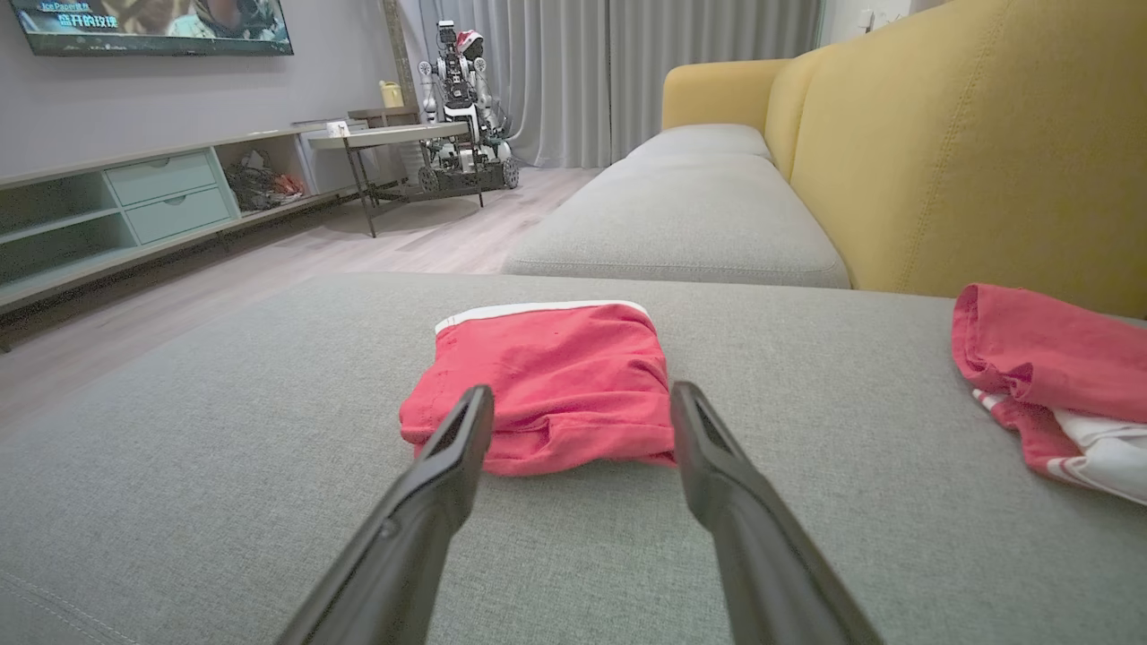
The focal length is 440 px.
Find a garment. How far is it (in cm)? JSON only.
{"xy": [567, 356], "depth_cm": 29.9}
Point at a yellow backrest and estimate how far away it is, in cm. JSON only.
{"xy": [970, 177], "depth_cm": 47.7}
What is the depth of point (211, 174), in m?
1.914
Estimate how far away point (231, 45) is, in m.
2.158
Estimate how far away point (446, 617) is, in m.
0.204
